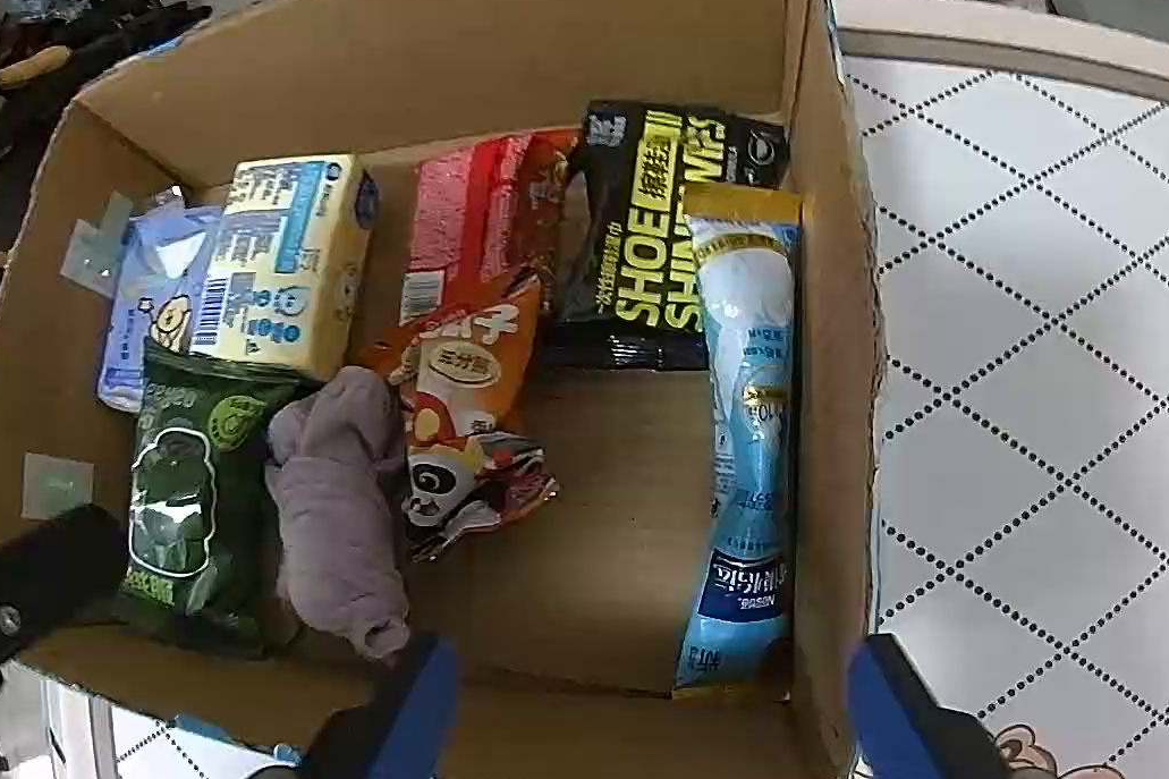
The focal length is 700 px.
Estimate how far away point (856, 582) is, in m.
0.147
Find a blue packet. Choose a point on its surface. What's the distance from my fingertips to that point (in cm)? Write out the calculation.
Where the fingertips would meet: pixel (653, 654), depth: about 12.9 cm
Blue packet: pixel (746, 233), depth: about 21.2 cm
Forward = object depth - fingertip depth = 21.2 - 12.9 = 8.3 cm
Right of the fingertips: about 3.0 cm
Down from the fingertips: about -10.9 cm
Total distance = sqrt(forward^2 + right^2 + down^2) = sqrt(8.3^2 + 3.0^2 + (-10.9)^2) = 14.0 cm
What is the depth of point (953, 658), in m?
0.240
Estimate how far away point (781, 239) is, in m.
0.218
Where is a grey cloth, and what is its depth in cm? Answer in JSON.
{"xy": [337, 442], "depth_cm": 24.2}
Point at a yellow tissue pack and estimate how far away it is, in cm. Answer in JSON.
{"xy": [280, 288], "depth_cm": 23.9}
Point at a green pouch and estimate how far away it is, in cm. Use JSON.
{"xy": [198, 514], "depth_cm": 22.7}
